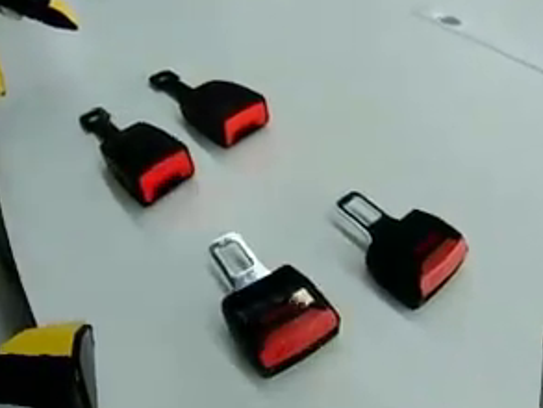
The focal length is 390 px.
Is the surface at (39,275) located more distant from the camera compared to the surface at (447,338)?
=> yes
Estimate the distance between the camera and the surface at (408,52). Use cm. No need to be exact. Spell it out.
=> forty-seven centimetres
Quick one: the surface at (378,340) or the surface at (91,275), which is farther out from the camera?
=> the surface at (91,275)
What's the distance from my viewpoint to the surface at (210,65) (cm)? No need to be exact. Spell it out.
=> forty-four centimetres
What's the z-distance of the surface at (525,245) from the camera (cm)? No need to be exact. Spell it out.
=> twenty-five centimetres
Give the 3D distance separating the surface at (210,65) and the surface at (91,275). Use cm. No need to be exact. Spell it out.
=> twenty-nine centimetres
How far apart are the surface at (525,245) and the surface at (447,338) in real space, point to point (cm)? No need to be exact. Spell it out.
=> eleven centimetres
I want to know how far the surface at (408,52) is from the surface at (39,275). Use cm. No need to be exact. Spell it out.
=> forty-eight centimetres
